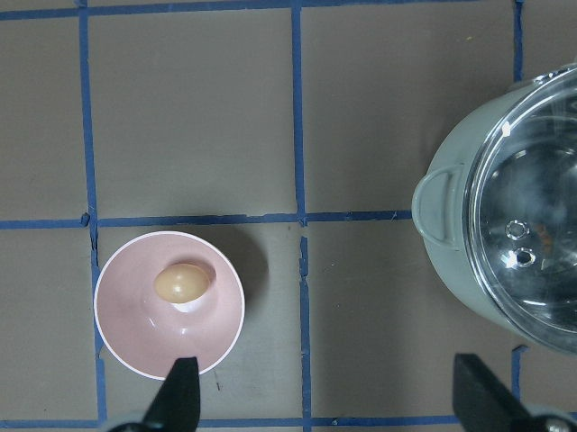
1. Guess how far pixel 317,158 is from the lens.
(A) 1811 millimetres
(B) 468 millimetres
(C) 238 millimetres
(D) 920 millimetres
B
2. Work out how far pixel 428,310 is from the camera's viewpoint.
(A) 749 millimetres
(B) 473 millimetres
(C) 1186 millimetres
B
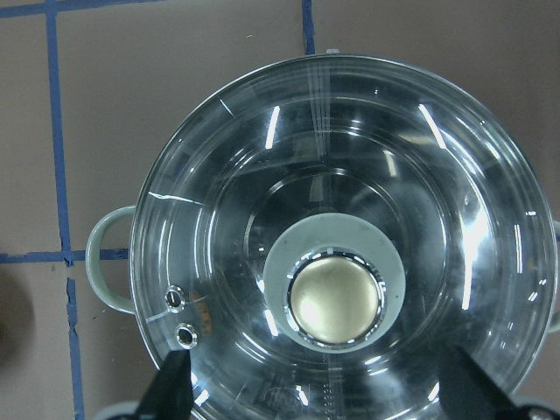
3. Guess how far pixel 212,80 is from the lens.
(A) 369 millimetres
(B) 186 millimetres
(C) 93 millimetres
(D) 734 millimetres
A
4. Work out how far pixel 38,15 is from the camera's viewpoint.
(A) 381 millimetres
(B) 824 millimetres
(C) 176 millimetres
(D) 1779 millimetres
A
